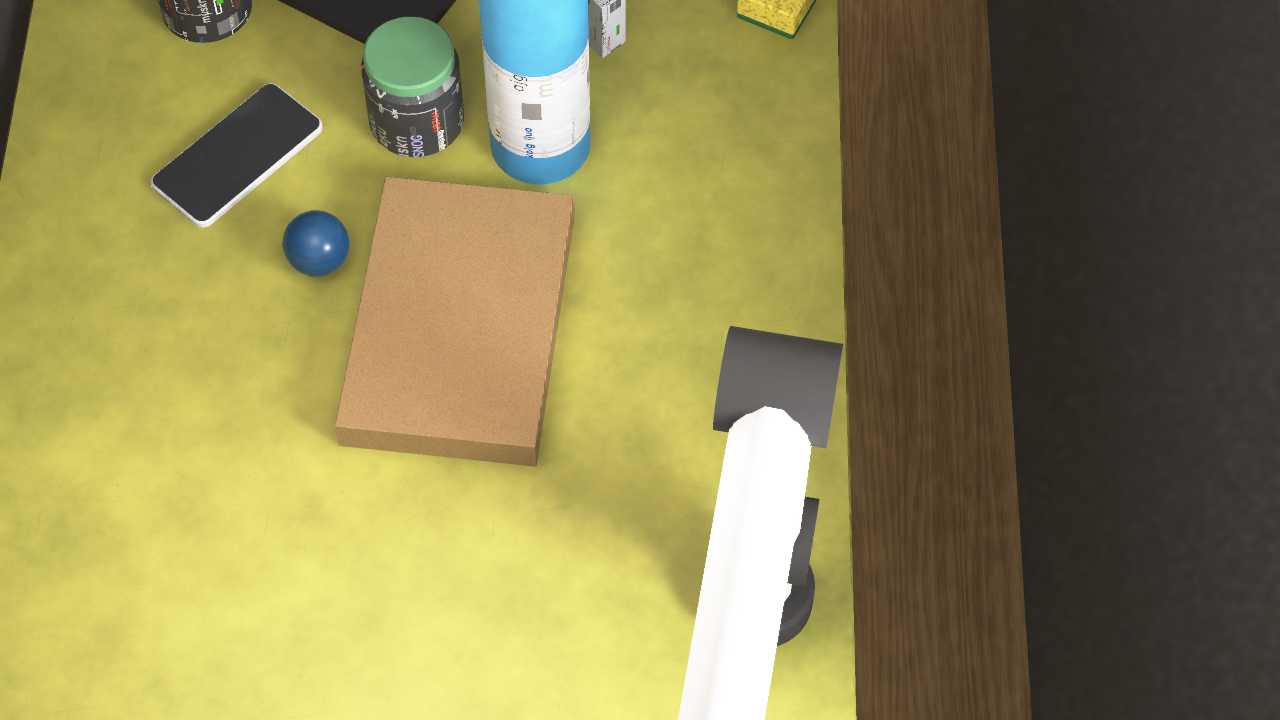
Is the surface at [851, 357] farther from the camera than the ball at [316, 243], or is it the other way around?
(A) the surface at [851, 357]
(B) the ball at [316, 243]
(A) the surface at [851, 357]
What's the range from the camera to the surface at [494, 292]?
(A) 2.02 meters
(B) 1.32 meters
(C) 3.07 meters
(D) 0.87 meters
(A) 2.02 meters
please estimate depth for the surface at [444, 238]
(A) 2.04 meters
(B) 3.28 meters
(A) 2.04 meters
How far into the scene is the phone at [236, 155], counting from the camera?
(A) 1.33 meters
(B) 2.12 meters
(B) 2.12 meters
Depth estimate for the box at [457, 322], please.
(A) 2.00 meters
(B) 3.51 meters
(A) 2.00 meters
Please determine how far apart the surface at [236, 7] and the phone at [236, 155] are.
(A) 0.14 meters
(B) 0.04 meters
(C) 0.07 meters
(A) 0.14 meters
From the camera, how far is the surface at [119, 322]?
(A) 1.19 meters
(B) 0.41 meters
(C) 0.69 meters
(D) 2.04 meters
(D) 2.04 meters
